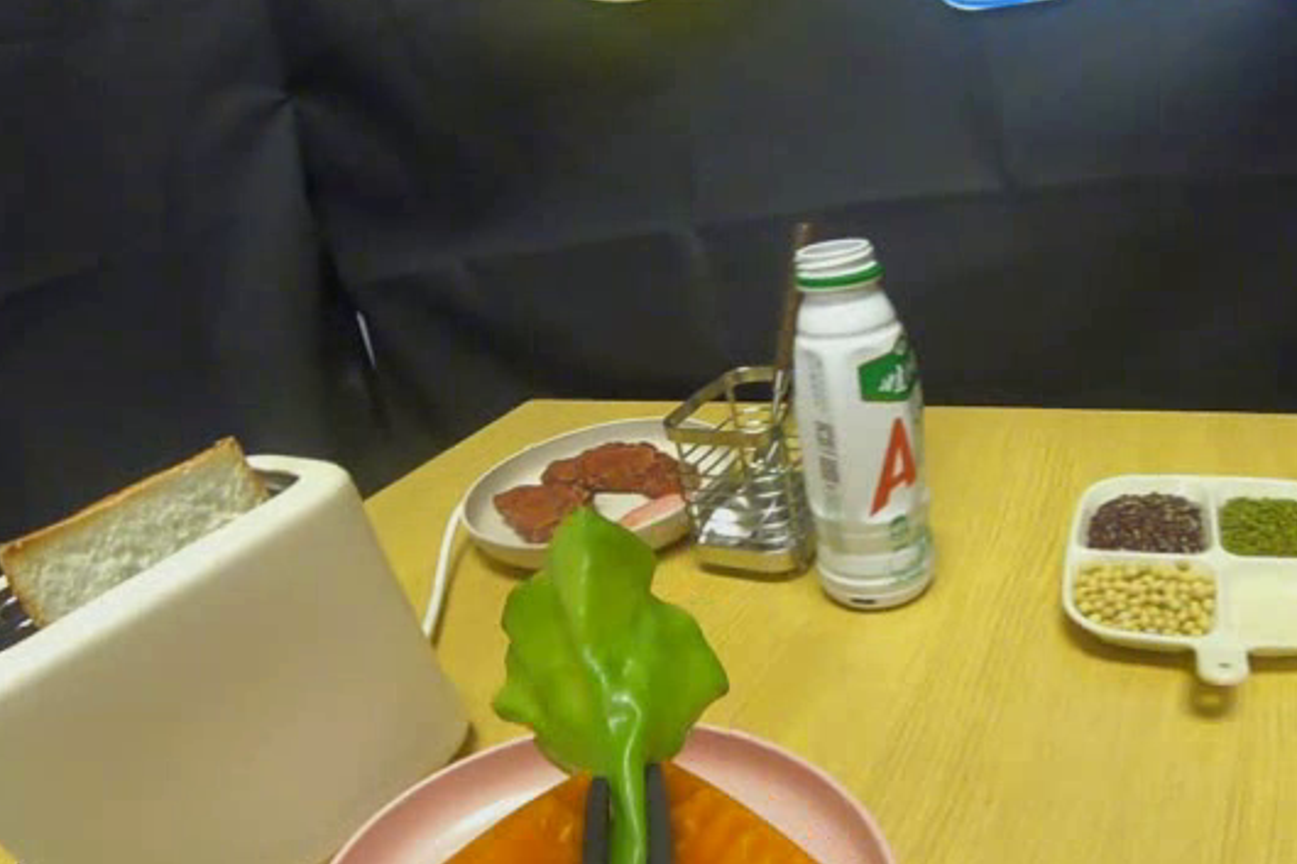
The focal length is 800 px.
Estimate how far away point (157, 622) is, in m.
0.222
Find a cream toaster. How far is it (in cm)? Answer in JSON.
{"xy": [194, 737], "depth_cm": 23.0}
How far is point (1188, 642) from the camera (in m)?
0.276
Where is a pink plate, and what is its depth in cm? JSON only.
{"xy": [808, 794], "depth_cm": 25.3}
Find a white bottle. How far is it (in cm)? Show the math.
Location: (860, 429)
Edge pixels: (792, 429), (922, 419)
Apparent size = sqrt((922 - 792)^2 + (429 - 419)^2) = 130 px
Physical size: about 6.0 cm
Depth = focal length * physical size / apparent size = 800 * 6.0 / 130 = 36.9 cm
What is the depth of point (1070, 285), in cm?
56.1
